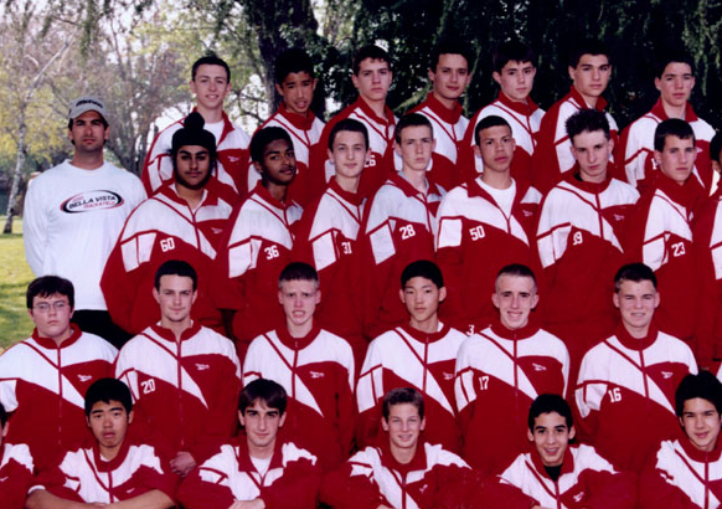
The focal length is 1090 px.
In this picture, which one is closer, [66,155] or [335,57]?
[335,57]

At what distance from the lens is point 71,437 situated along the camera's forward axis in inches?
206

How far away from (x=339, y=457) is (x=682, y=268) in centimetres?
197

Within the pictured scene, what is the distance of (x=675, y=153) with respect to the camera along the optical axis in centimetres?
546

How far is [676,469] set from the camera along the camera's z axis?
4.57 metres

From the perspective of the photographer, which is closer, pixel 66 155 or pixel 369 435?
pixel 369 435

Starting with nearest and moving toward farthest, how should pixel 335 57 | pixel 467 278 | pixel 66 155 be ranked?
1. pixel 467 278
2. pixel 335 57
3. pixel 66 155

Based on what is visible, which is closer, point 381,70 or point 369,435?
point 369,435

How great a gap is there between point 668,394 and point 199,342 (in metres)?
2.27

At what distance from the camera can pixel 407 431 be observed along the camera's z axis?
4.66 meters

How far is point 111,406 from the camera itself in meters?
4.73

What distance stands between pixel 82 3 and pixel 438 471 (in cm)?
355

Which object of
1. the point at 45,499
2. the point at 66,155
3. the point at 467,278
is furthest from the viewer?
the point at 66,155

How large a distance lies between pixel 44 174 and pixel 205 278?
3.59 ft

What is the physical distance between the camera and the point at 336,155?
5.71 metres

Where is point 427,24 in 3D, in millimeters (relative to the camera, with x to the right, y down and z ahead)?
(431, -1483, 7071)

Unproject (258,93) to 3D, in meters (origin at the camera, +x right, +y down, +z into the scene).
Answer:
(-1.71, -2.69, 18.49)

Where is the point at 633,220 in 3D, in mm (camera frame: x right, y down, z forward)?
(1403, -177, 5547)

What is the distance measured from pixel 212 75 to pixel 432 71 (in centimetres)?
132

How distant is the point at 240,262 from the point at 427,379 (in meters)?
1.22

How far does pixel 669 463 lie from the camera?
4.59 m

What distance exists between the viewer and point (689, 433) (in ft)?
15.1

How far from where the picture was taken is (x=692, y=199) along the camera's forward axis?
5594 millimetres
